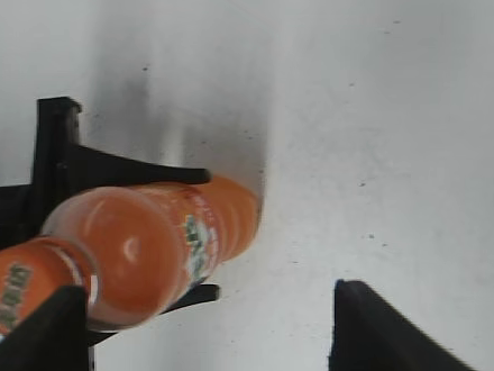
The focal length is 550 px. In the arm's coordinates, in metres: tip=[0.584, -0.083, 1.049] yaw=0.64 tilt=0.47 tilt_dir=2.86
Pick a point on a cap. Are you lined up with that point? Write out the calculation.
Cap: at (24, 288)
Going straight down, the gripper lands at: (318, 225)
Offset right in the picture ~ -0.066 m
Offset up in the picture ~ 0.000 m
Picture right, in the arm's axes = (cos(yaw), sin(yaw)) = (cos(0.64), sin(0.64)) = (0.802, 0.597)
Picture up, in the arm's axes = (-sin(yaw), cos(yaw)) = (-0.597, 0.802)
Move = offset right * picture right + offset up * picture up = -0.066 * (0.802, 0.597) + 0.000 * (-0.597, 0.802) = (-0.053, -0.039) m
Target = tip + move = (0.584, -0.083) + (-0.053, -0.039) = (0.531, -0.122) m
Distance to move = sqrt((-0.053)**2 + (-0.039)**2) = 0.066 m
Lined up (within 0.02 m)? 0.066 >= 0.02, so no
